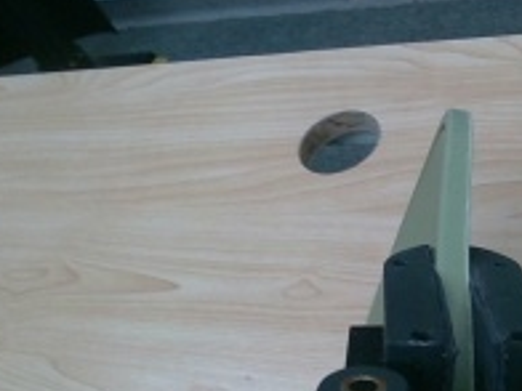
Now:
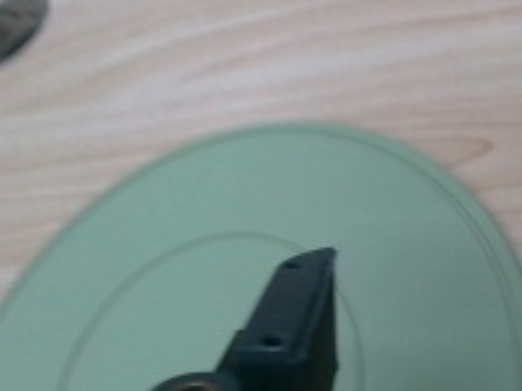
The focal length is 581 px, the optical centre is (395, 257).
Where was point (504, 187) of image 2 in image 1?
out of view
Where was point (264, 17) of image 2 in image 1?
out of view
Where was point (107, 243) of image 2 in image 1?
hidden
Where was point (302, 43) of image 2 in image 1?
out of view
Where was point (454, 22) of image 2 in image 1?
out of view
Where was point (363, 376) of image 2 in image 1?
out of view
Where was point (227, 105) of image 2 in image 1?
out of view
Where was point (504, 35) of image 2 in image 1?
out of view
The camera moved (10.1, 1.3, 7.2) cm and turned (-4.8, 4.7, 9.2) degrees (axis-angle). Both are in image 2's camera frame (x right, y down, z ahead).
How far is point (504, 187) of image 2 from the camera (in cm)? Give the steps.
Same point in image 1: out of view, so can't triangulate
Depth by eye ≈ 14.6 cm
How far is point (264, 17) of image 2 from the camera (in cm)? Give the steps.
Same point in image 1: out of view, so can't triangulate
Depth by eye ≈ 20.3 cm
